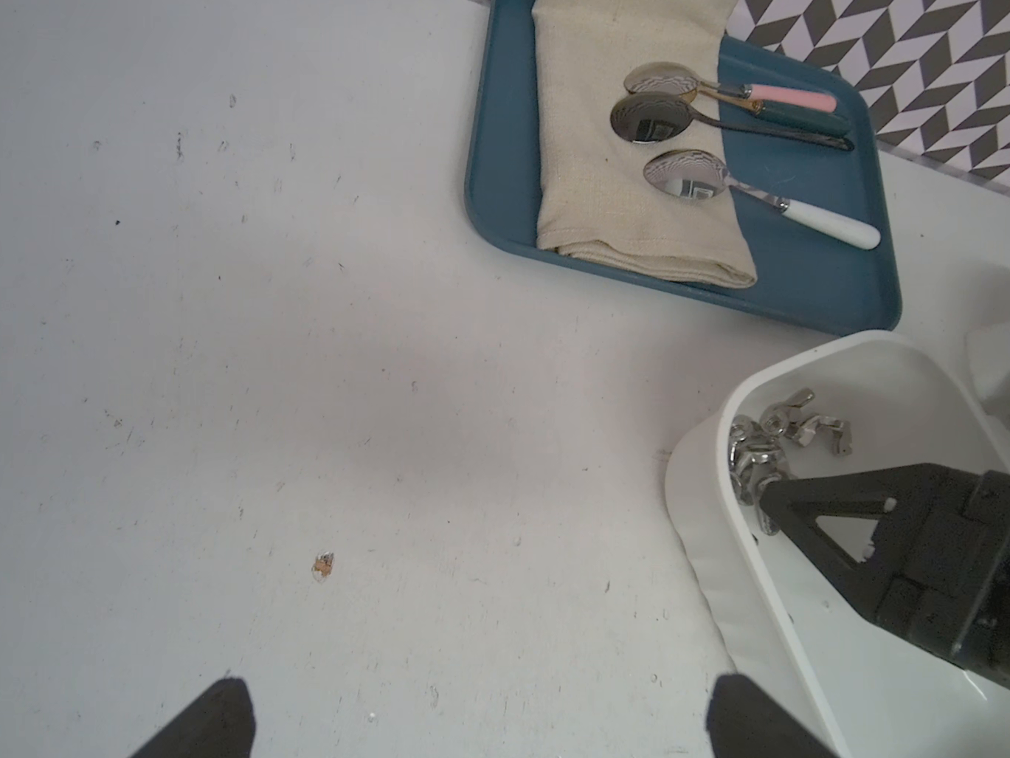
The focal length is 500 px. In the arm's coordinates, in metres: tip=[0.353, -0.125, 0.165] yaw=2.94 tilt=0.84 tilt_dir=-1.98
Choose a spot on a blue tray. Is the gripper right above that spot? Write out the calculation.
Blue tray: pixel (810, 271)
Spot straight below the gripper: (369, 619)
Gap right in the image ≈ 0.302 m
Gap up in the image ≈ 0.209 m
Image right, in the arm's axes = (cos(yaw), sin(yaw)) = (cos(2.94), sin(2.94)) = (-0.980, 0.200)
Image up, in the arm's axes = (-sin(yaw), cos(yaw)) = (-0.200, -0.980)
Move = gap right × image right + gap up × image up = 0.302 × (-0.980, 0.200) + 0.209 × (-0.200, -0.980) = (-0.338, -0.144) m
New position = tip + move = (0.353, -0.125) + (-0.338, -0.144) = (0.015, -0.269) m
Length of the move = √((-0.338)² + (-0.144)²) = 0.367 m
Lined up (within 0.02 m)? 0.367 ≥ 0.02, so no
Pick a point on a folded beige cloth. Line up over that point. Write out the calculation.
Folded beige cloth: pixel (611, 164)
Spot straight below the gripper: (369, 619)
Gap right in the image ≈ 0.142 m
Gap up in the image ≈ 0.251 m
Image right, in the arm's axes = (cos(yaw), sin(yaw)) = (cos(2.94), sin(2.94)) = (-0.980, 0.200)
Image up, in the arm's axes = (-sin(yaw), cos(yaw)) = (-0.200, -0.980)
Move = gap right × image right + gap up × image up = 0.142 × (-0.980, 0.200) + 0.251 × (-0.200, -0.980) = (-0.189, -0.218) m
New position = tip + move = (0.353, -0.125) + (-0.189, -0.218) = (0.164, -0.343) m
Length of the move = √((-0.189)² + (-0.218)²) = 0.289 m
Lined up before the move (within 0.02 m)? 0.289 ≥ 0.02, so no
